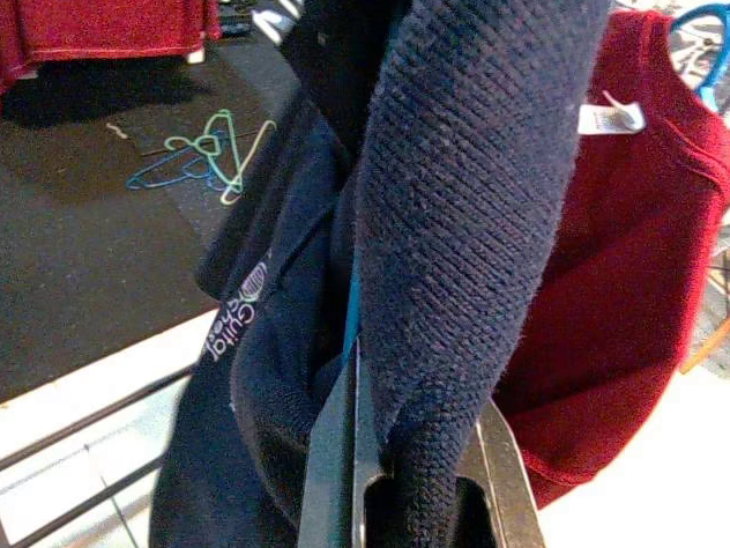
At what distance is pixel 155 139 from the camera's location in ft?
3.764

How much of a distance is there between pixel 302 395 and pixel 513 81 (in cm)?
7.8

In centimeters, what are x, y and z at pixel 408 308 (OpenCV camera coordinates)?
(0.5, 0.4, 5.5)

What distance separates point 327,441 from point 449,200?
0.037 metres

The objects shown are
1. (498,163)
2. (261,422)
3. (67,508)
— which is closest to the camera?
(498,163)

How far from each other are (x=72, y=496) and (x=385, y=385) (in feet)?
2.740

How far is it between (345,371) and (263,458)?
0.137ft

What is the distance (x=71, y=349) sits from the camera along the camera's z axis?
0.812m

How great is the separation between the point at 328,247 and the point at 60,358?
855 millimetres

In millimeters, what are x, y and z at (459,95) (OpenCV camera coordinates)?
(10, -19, 49)

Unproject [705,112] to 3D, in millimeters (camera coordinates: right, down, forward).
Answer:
(162, -77, 221)

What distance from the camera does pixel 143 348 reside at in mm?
850

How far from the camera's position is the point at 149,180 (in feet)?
3.507

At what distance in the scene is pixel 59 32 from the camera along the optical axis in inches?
37.20

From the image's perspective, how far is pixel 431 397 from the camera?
2.25 inches

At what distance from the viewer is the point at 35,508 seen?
0.675 m

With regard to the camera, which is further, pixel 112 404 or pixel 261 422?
pixel 112 404

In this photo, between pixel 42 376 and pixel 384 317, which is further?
pixel 42 376

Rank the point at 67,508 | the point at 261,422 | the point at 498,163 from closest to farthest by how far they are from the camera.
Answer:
the point at 498,163 < the point at 261,422 < the point at 67,508

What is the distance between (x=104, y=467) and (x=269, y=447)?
0.786m

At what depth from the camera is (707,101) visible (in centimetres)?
22.6

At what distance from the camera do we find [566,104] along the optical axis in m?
0.052

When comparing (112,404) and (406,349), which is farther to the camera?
(112,404)
